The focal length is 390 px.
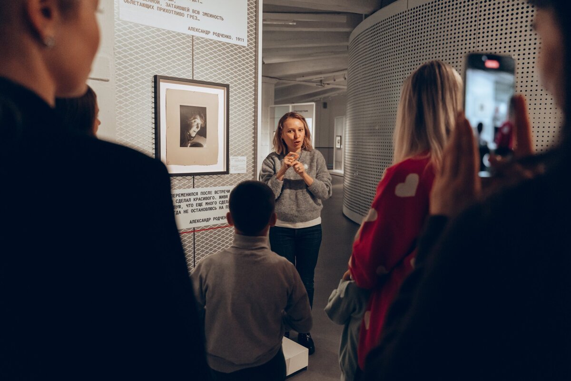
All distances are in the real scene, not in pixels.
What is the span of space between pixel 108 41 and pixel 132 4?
290 millimetres

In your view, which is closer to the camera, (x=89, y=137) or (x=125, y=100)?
(x=89, y=137)

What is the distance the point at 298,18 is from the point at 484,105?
919 cm

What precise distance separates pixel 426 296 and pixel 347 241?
6.56 metres

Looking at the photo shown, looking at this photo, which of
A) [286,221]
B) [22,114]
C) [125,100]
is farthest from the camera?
[286,221]

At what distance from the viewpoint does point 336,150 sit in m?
21.8

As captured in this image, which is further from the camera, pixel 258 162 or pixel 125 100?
pixel 258 162

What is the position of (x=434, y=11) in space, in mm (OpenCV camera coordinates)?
(2276, -2737, 5977)

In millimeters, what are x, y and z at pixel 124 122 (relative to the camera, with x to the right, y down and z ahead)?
(-1011, -432, 2467)

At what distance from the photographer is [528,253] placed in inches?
15.9

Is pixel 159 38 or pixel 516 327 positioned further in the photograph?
pixel 159 38

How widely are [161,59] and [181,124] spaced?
1.43 feet

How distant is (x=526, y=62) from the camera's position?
5.08 m

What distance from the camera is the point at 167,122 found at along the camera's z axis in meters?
2.62

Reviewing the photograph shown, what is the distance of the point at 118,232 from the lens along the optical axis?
539mm

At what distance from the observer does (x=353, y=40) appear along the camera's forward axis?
27.9ft

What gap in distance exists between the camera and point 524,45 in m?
5.06

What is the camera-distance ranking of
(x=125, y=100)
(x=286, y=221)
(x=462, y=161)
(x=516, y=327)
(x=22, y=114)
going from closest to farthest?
(x=516, y=327) < (x=22, y=114) < (x=462, y=161) < (x=125, y=100) < (x=286, y=221)

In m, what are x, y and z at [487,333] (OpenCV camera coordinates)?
(0.22, 0.15, 0.42)

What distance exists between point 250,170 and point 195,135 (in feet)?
1.88

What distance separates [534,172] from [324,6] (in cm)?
863

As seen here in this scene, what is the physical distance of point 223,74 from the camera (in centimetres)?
288

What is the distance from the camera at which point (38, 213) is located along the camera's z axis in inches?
19.9
